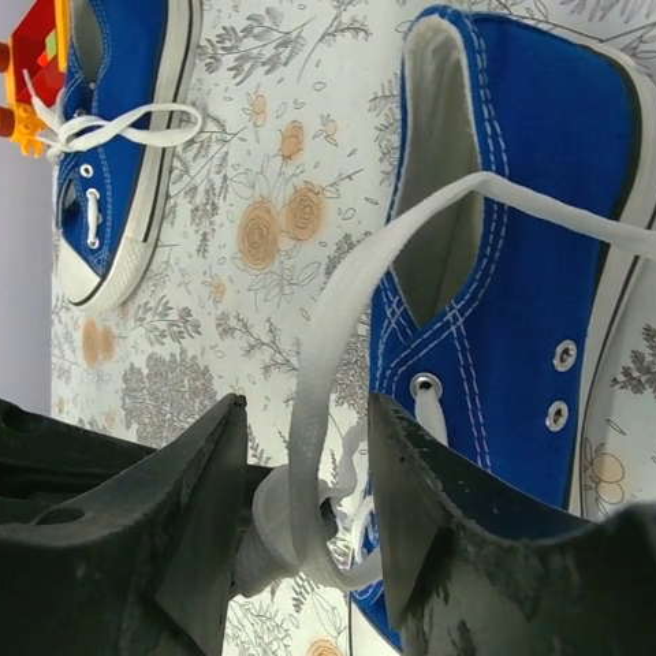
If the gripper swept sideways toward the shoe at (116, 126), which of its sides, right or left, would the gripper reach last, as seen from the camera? left
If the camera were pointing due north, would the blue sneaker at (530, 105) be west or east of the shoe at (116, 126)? east
